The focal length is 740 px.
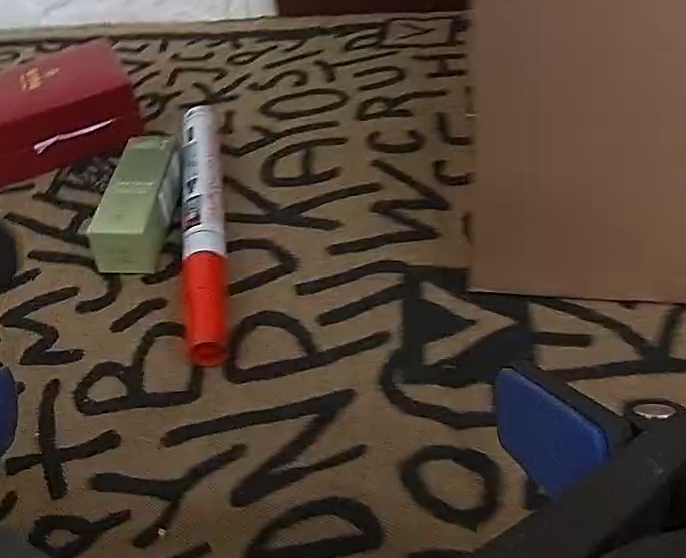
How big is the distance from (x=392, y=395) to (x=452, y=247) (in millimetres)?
71

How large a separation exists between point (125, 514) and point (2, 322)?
4.05 inches

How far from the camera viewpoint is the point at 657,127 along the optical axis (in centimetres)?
19.7

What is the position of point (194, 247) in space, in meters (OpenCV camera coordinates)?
(-0.053, -0.011, 0.267)

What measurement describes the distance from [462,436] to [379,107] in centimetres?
18.3

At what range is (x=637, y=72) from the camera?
0.186m

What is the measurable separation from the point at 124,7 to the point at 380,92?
246 mm

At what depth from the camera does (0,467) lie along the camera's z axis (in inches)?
8.50

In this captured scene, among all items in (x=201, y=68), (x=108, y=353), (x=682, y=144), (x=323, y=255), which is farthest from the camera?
(x=201, y=68)

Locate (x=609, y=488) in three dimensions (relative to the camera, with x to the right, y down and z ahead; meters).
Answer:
(0.030, 0.024, 0.077)

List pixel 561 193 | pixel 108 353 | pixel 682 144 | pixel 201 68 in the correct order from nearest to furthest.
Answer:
pixel 682 144 → pixel 561 193 → pixel 108 353 → pixel 201 68

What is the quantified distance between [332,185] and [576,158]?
0.121m

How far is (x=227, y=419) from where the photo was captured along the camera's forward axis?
0.228m

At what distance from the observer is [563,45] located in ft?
0.611

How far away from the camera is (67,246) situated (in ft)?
0.960

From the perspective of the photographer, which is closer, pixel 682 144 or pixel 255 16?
pixel 682 144

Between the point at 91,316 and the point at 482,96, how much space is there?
6.24 inches

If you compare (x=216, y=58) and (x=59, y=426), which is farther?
(x=216, y=58)

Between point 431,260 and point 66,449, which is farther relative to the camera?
point 431,260

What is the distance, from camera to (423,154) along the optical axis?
0.318m

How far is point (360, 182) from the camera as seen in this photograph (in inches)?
12.06

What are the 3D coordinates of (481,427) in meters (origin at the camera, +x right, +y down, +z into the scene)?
(0.041, 0.044, 0.217)

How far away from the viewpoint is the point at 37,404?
0.772 ft
